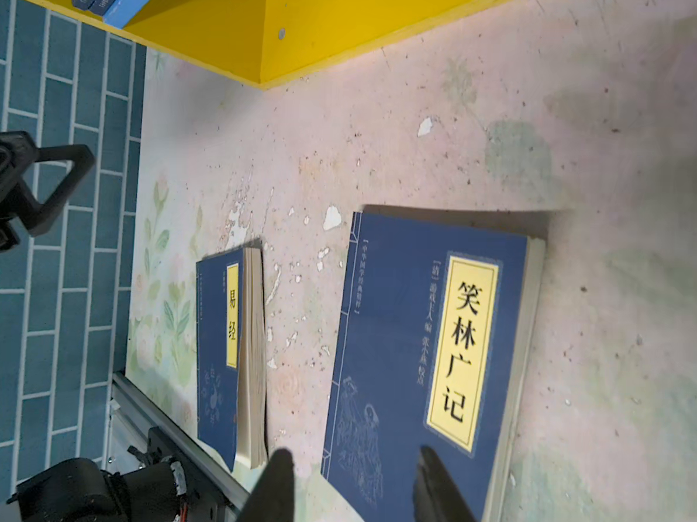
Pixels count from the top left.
The book @ <440, 295>: which way does the blue cover @ <218, 378> have to move to get there, right or left?
Options: right | left
right
Which lateral side of the fingertips, as seen in the photo, is the yellow title label @ <472, 275> on?
Options: right | left
right
In this photo, which way must the blue cover @ <218, 378> travel vertically to reach the book @ <440, 295>: up or down?
Options: down | up
up
With respect to the yellow title label @ <472, 275>, where is the blue cover @ <218, 378> in depth from the camera: closer or farther?
Options: closer | farther
farther
